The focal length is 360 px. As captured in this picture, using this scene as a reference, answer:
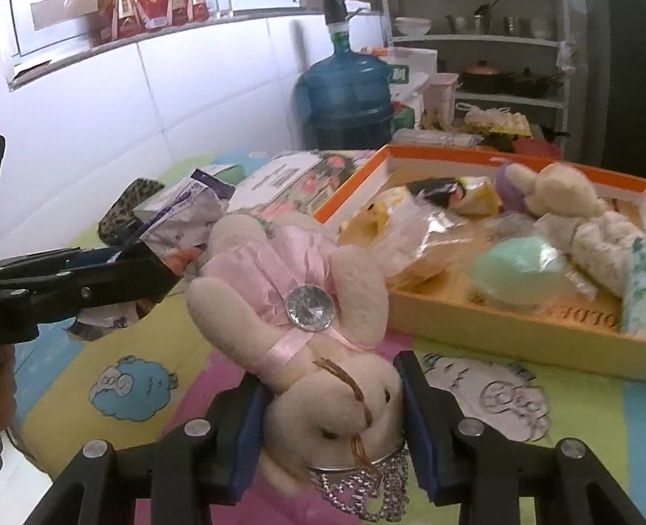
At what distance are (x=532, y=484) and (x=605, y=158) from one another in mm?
1971

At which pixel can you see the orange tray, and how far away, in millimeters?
(559, 354), 151 millimeters

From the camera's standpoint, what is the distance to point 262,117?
867 millimetres

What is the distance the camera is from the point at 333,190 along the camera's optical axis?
290 millimetres

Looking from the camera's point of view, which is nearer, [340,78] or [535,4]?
[340,78]

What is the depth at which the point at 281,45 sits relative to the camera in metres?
0.879

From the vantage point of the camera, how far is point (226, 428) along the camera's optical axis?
7.9cm

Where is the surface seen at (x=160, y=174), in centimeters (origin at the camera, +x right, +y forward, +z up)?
(-31.0, 61.1, 16.9)

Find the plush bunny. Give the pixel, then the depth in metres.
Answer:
(294, 318), 0.103 metres

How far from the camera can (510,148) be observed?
3.600 feet

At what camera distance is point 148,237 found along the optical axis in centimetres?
15.3

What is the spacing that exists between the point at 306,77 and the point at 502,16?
4.935 feet

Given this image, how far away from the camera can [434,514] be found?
117mm

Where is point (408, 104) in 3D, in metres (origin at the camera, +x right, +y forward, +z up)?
(0.323, 1.228, 0.606)

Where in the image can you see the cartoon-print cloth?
(627, 440)

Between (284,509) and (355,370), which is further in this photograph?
(284,509)

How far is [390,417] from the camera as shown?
9.0 cm

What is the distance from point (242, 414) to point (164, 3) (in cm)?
74.5

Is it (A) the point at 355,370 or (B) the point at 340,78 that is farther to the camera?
(B) the point at 340,78

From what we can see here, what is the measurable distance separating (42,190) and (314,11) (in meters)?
1.052
